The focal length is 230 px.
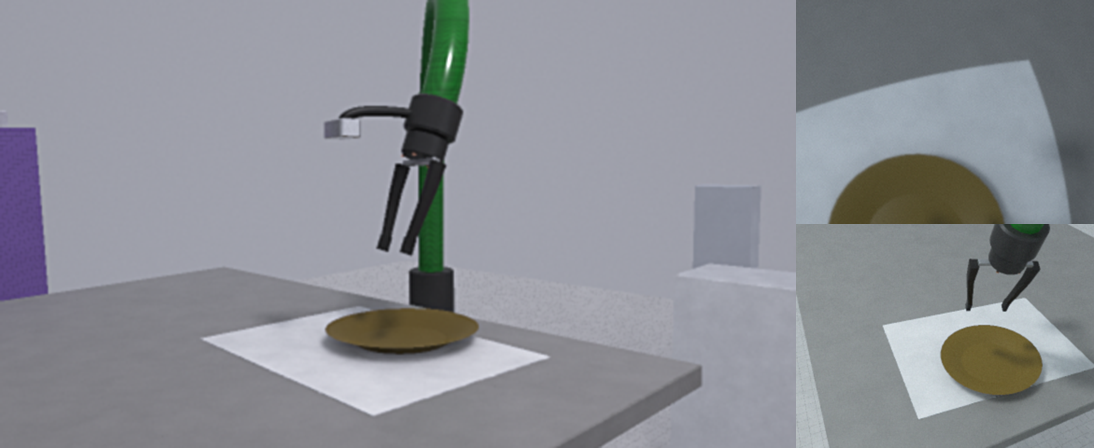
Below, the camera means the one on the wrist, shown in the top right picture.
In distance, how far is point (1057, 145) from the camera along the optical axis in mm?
294

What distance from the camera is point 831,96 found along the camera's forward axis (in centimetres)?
27.9

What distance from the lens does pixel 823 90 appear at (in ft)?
0.920

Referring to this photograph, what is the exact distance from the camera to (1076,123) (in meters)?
0.307

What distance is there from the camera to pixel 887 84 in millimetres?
290

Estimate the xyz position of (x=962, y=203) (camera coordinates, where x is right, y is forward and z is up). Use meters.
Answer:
(0.022, 0.250, -0.103)

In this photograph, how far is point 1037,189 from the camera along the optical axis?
0.273 meters

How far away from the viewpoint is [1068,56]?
0.338 metres

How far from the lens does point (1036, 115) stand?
30.0 centimetres

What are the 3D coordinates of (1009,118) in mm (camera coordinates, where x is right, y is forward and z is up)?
(82, 294, -6)

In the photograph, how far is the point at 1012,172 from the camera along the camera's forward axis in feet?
0.902
